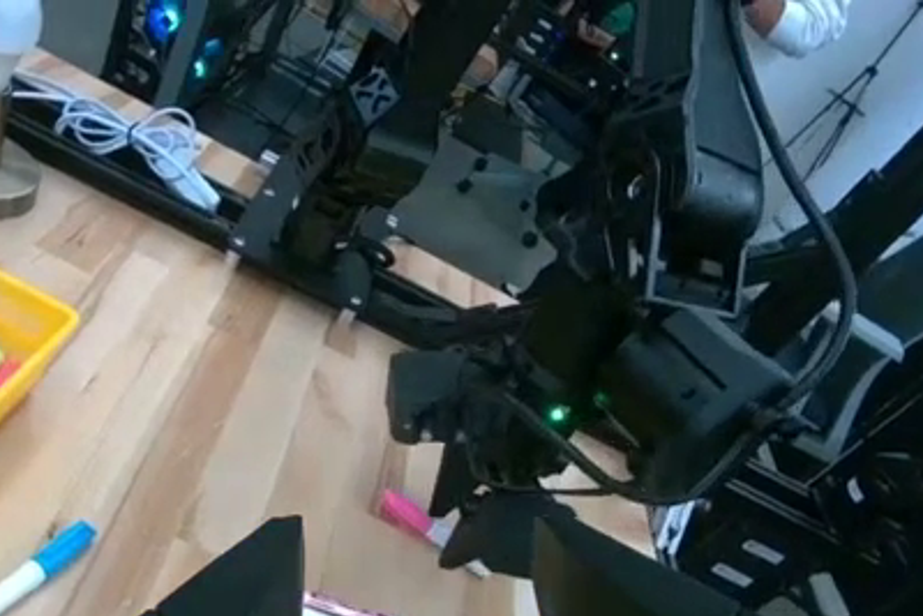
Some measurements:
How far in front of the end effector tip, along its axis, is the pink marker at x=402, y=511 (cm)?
approx. 35.0 centimetres

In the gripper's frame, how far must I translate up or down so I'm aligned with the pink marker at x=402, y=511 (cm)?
down: 16.9 centimetres

